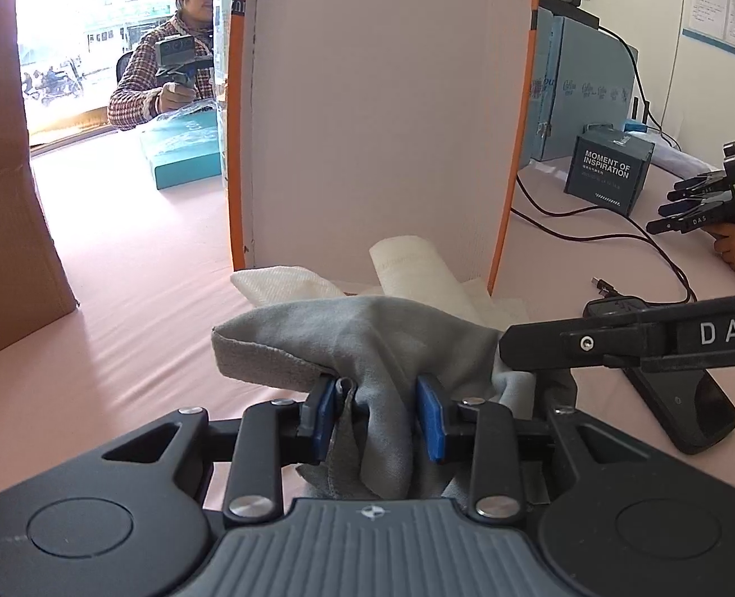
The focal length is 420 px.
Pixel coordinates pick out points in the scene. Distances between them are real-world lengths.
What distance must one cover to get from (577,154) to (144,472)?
677 mm

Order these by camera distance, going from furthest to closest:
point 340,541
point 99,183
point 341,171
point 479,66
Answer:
point 99,183, point 341,171, point 479,66, point 340,541

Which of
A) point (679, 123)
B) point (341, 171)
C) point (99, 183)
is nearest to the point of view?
point (341, 171)

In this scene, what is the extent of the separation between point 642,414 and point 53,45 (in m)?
3.945

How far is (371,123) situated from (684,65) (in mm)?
2415

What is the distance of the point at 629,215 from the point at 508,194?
1.360ft

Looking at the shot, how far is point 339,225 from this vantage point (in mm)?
336

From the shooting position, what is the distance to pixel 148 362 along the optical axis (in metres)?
0.280

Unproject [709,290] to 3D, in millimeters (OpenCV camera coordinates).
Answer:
(435, -6, 405)

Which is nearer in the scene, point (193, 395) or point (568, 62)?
point (193, 395)

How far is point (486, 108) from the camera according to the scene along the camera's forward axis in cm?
26.9

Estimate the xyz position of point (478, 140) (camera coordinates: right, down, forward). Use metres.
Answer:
(0.080, -0.114, 0.283)

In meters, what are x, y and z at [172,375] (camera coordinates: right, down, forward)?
(-0.138, 0.055, 0.273)

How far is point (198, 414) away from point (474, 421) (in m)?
0.066

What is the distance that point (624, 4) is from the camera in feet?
5.380

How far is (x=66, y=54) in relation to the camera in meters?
2.315

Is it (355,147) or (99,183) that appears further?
(99,183)

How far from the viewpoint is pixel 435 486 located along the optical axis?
0.135 m

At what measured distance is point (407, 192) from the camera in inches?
12.30

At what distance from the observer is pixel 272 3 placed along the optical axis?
251 mm

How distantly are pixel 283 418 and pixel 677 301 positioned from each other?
1.536 ft

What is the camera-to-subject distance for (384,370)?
136mm

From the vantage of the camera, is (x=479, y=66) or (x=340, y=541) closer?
(x=340, y=541)
